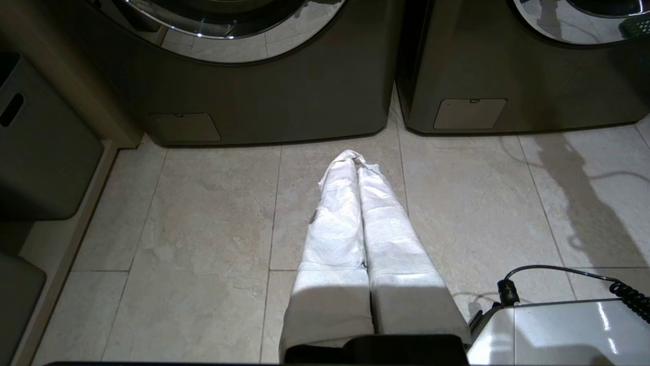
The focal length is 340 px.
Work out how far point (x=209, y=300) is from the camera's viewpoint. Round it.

30 inches

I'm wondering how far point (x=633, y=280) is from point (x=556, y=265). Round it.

6 inches

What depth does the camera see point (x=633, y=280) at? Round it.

28 inches

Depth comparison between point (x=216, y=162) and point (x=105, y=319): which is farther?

Point (x=216, y=162)

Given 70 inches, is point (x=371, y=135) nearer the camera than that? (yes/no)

Yes

